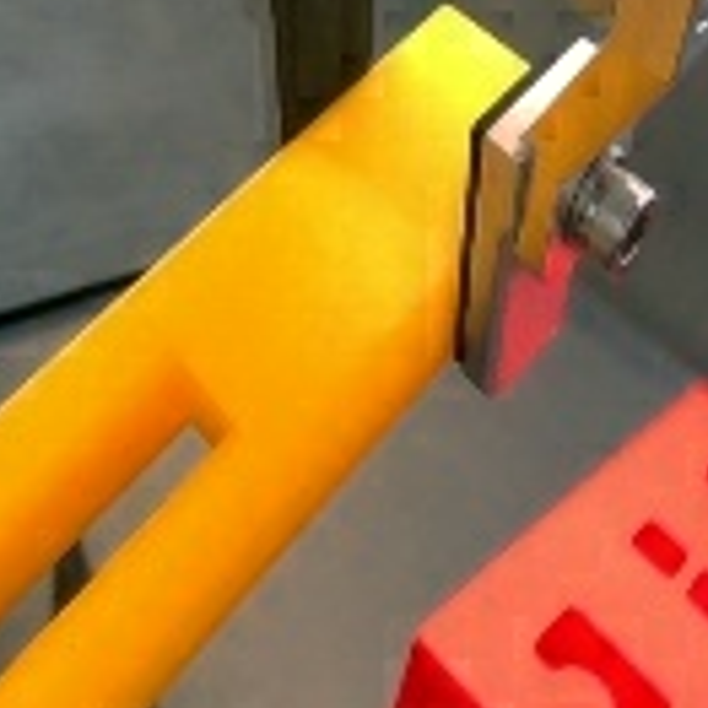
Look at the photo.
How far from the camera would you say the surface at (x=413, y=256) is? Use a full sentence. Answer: The surface at (x=413, y=256) appears at a camera distance of 5.1 in.
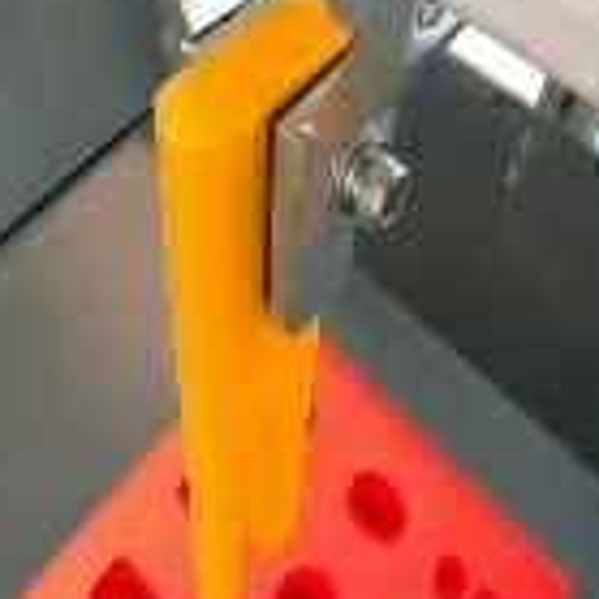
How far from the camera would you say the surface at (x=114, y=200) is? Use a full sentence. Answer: The surface at (x=114, y=200) appears at a camera distance of 23.2 in.
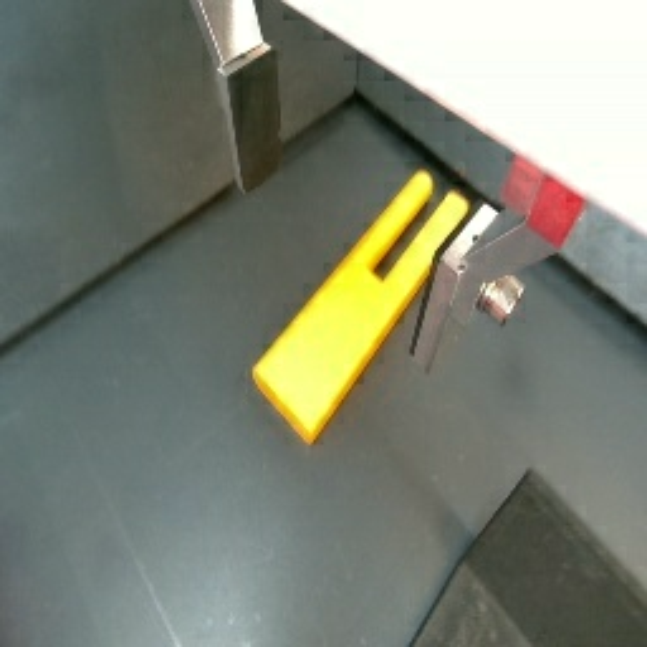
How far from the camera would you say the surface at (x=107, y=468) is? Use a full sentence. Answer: The surface at (x=107, y=468) appears at a camera distance of 7.2 in.
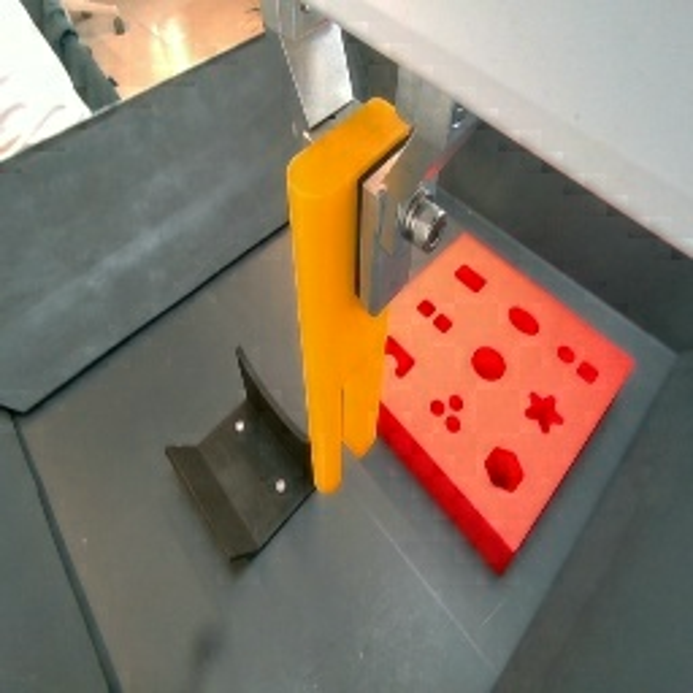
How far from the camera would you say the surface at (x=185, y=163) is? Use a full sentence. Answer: The surface at (x=185, y=163) appears at a camera distance of 23.6 in.
